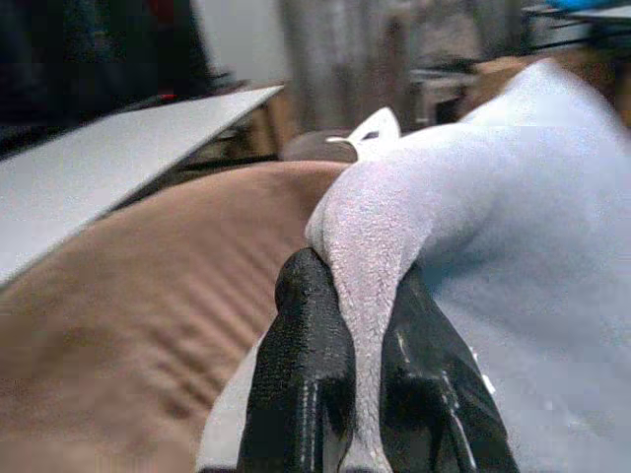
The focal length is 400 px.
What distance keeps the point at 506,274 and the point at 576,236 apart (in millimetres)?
22

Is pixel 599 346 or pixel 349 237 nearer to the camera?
pixel 349 237

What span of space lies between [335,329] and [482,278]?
0.060m

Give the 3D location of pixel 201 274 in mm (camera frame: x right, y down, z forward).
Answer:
(-151, 48, 522)

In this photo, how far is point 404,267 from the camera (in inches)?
2.75

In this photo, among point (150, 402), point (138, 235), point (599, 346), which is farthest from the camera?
point (138, 235)

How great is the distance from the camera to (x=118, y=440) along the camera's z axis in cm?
35.3

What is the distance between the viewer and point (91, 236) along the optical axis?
49.2cm

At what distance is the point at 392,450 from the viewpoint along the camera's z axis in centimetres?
6.6

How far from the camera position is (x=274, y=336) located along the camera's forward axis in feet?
0.224

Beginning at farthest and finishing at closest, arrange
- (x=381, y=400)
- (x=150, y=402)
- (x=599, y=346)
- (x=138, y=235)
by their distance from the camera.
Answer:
(x=138, y=235) > (x=150, y=402) > (x=599, y=346) > (x=381, y=400)

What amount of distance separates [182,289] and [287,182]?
250 mm

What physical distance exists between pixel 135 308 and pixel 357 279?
1.452ft

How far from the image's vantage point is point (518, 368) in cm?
10.5

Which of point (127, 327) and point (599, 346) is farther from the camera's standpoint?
point (127, 327)

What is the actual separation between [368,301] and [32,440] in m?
0.376

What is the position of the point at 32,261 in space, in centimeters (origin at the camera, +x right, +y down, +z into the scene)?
(-32.7, 2.7, 46.1)

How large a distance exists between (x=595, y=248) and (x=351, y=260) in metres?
0.079

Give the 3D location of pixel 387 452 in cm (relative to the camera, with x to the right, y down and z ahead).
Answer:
(1.2, 3.6, 6.7)

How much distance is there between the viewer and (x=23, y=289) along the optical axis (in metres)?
0.417

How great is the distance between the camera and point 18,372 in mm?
359

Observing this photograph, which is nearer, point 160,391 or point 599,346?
point 599,346

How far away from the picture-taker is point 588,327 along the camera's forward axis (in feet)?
0.340
